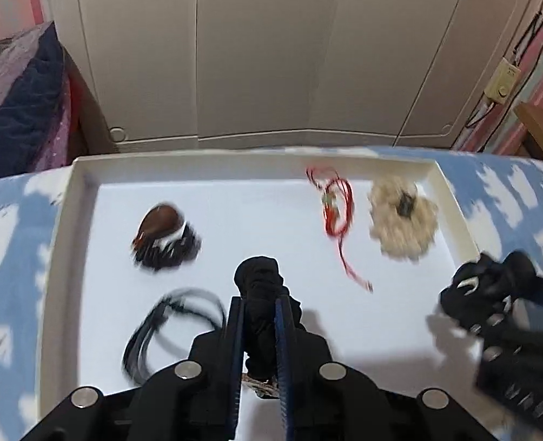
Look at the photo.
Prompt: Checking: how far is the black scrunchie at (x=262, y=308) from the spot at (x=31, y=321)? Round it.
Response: roughly 8 in

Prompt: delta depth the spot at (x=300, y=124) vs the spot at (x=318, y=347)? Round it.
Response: roughly 42 in

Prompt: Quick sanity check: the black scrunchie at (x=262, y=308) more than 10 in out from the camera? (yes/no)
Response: no

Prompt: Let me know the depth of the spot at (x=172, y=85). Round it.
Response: roughly 39 in

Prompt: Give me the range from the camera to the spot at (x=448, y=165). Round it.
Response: roughly 15 in

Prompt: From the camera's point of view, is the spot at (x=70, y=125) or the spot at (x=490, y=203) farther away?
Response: the spot at (x=70, y=125)

